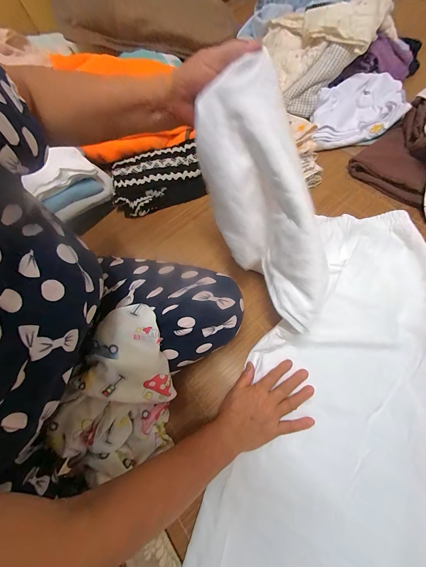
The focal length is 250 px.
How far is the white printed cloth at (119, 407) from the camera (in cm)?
37.5
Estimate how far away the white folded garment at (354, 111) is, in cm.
66.6
